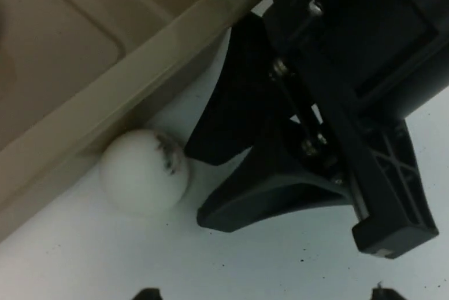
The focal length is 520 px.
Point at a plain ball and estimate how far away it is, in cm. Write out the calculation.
Pixel: (143, 166)
Edges: (101, 183), (187, 161)
Size in the image = √((187 - 101)² + (183 - 161)²) = 89 px
True size ≈ 4.3 cm
Distance = focal length × true size / size in the image = 520 × 4.3 / 89 = 25.1 cm
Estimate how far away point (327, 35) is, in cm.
17.8
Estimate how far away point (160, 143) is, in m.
0.255
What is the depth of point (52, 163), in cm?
16.9
